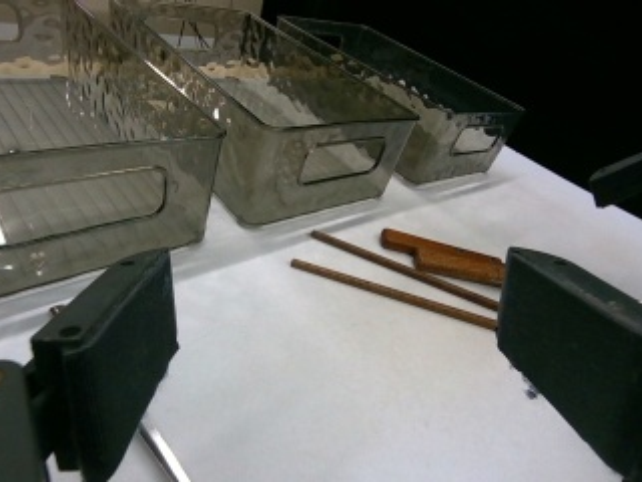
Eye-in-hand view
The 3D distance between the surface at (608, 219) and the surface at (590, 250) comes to 4 inches.
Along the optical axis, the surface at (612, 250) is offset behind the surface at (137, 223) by 8 inches.
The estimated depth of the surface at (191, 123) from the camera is 10 inches.
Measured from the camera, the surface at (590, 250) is 17 inches away.
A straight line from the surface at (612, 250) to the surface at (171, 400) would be 17 inches long.
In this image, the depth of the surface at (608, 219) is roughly 20 inches.
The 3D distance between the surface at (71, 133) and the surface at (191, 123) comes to 5 inches.
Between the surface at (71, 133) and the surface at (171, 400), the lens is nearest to the surface at (171, 400).
